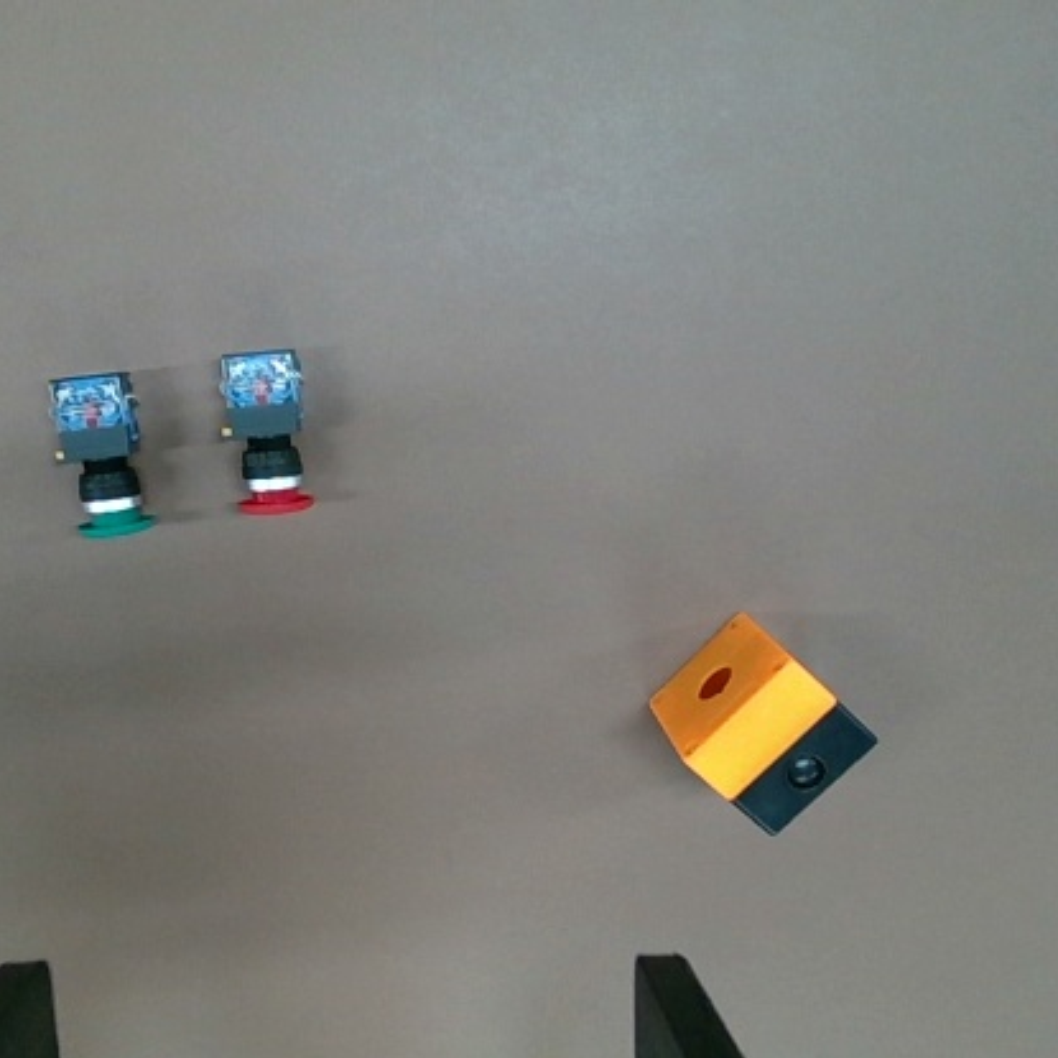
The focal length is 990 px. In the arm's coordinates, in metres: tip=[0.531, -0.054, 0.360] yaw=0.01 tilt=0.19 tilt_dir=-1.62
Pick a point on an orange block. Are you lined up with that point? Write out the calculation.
Orange block: at (743, 699)
Where the gripper would land: (389, 520)
Offset right in the image ≈ 0.169 m
Offset up in the image ≈ -0.076 m
Image right, in the arm's axes = (cos(yaw), sin(yaw)) = (cos(0.01), sin(0.01)) = (1.000, 0.010)
Image up, in the arm's axes = (-sin(yaw), cos(yaw)) = (-0.010, 1.000)
Move = offset right · image right + offset up · image up = 0.169 · (1.000, 0.010) + (-0.076) · (-0.010, 1.000) = (0.170, -0.074) m
Goal = tip + move = (0.531, -0.054) + (0.170, -0.074) = (0.701, -0.128) m
Length of the move = √(0.170² + (-0.074)²) = 0.185 m
Lined up (within 0.02 m)? 0.185 ≥ 0.02, so no
